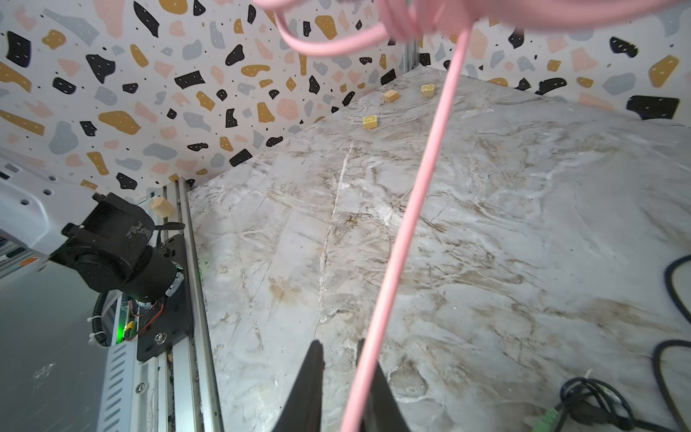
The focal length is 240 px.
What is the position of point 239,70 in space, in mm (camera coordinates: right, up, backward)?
(-230, 307, -557)

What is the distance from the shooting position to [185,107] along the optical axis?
0.542 meters

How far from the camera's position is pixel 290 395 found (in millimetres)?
67

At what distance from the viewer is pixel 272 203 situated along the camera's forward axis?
0.459 meters

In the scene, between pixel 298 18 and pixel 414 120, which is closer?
pixel 414 120

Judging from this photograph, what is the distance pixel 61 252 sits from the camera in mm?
264

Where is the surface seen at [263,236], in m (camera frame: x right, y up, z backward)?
(-0.129, -0.036, -0.410)

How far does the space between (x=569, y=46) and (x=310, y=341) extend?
643 mm

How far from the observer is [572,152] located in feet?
1.226

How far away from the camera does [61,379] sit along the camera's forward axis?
323 millimetres

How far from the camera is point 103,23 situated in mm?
425

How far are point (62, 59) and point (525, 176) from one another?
788 millimetres

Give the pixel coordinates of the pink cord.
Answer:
(411, 209)

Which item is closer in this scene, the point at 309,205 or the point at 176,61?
the point at 309,205

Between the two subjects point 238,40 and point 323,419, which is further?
point 238,40

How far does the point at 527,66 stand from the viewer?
51.3cm

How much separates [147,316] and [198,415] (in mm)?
158

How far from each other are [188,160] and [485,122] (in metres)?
0.667
